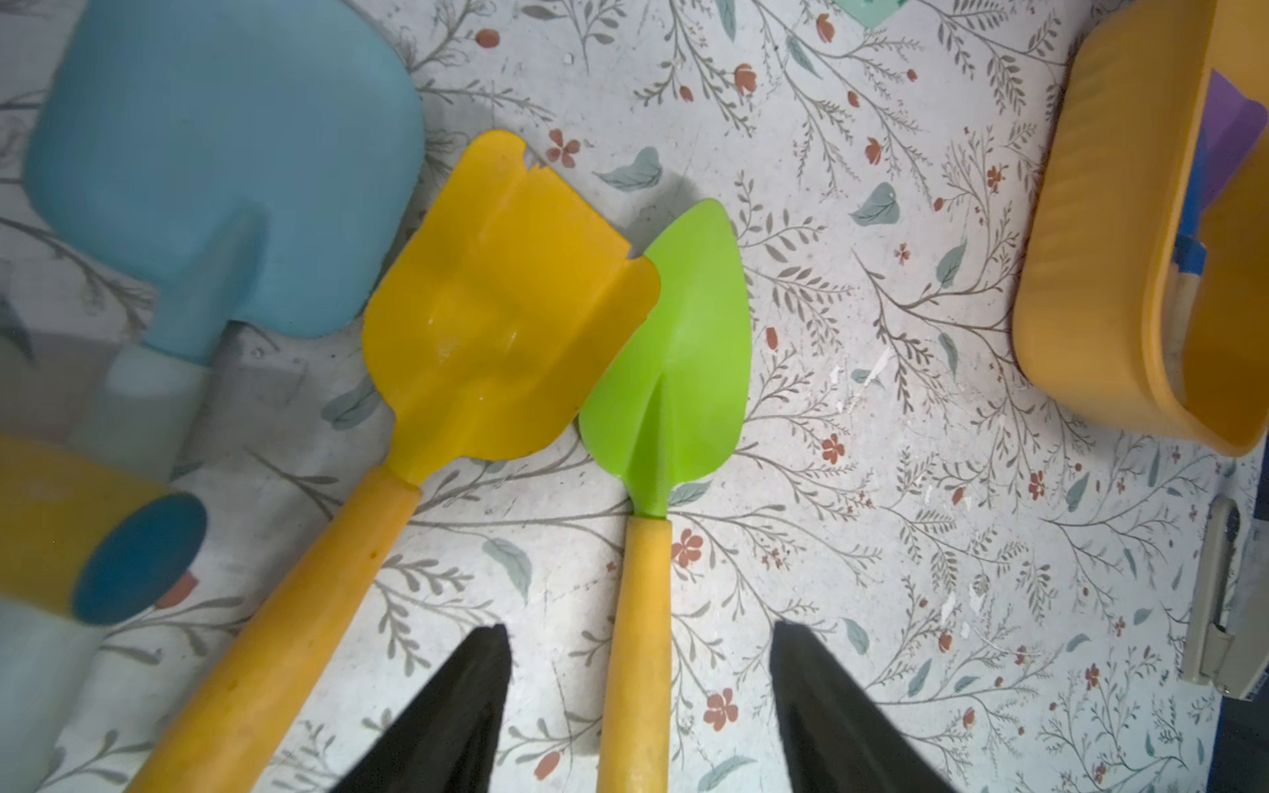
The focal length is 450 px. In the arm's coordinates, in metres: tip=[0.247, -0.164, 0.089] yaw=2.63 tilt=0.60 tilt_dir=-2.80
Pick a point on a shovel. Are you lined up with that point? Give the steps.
Shovel: at (663, 414)
Going straight down, the gripper lands at: (550, 539)
Error right in the image ≈ 0.043 m
Error up in the image ≈ 0.042 m
Image right, in the arm's axes = (cos(yaw), sin(yaw)) = (cos(2.63), sin(2.63)) = (-0.872, 0.490)
Image up, in the arm's axes = (-sin(yaw), cos(yaw)) = (-0.490, -0.872)
Move = error right × image right + error up × image up = 0.043 × (-0.872, 0.490) + 0.042 × (-0.490, -0.872) = (-0.058, -0.016) m
New position = tip + move = (0.247, -0.164) + (-0.058, -0.016) = (0.189, -0.180) m
Distance to move = √((-0.058)² + (-0.016)²) = 0.060 m
Lined up (within 0.02 m)? 0.060 ≥ 0.02, so no
